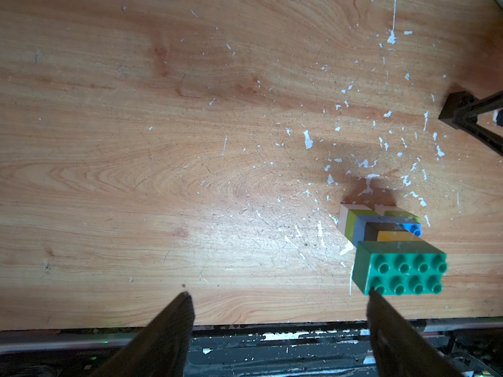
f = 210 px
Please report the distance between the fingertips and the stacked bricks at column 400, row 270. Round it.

The gap is 4 inches.

